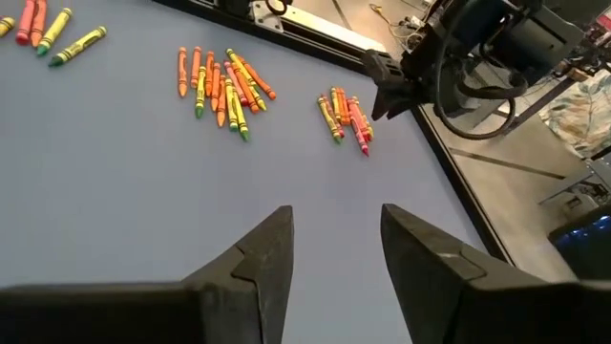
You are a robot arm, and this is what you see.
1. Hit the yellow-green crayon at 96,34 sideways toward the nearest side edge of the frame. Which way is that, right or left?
left
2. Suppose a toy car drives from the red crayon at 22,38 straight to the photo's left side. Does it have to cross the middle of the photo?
no
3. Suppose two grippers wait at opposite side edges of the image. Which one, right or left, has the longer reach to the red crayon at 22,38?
right
